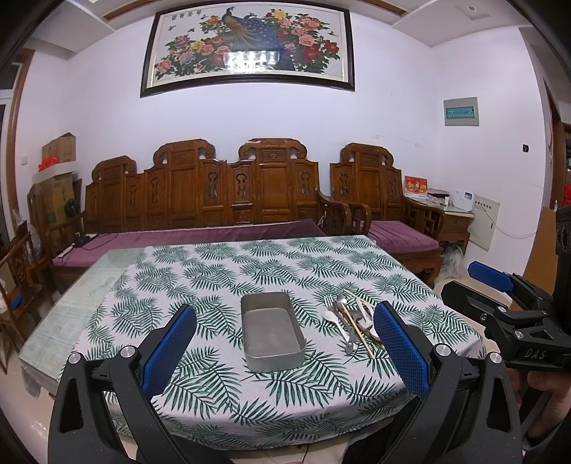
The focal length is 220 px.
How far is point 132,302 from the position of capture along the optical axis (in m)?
0.548

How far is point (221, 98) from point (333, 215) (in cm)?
124.7

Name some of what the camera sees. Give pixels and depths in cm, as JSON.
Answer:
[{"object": "green leaf-print cloth", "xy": [250, 271], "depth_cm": 75.9}, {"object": "empty grey metal tin", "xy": [271, 332], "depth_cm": 49.0}, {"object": "side table", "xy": [453, 218], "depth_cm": 140.5}]

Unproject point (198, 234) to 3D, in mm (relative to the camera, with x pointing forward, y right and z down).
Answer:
(1415, -587, -59)

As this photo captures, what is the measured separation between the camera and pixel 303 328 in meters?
0.508

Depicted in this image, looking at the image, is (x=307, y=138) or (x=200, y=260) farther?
(x=307, y=138)

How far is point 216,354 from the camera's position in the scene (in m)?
0.418

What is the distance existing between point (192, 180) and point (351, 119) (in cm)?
138.4

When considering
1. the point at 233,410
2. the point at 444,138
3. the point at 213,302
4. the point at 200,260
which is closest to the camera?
the point at 233,410

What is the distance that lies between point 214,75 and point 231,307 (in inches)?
67.68

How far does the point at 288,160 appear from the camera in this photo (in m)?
1.616

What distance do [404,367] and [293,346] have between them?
415mm

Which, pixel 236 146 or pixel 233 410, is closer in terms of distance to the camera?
pixel 233 410

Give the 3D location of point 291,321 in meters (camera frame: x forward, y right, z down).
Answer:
(0.528, 0.014, 0.196)

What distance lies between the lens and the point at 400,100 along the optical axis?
154.1cm

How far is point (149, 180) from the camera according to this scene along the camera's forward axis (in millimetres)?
1468

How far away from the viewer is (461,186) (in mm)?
1537

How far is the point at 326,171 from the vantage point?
1715 mm
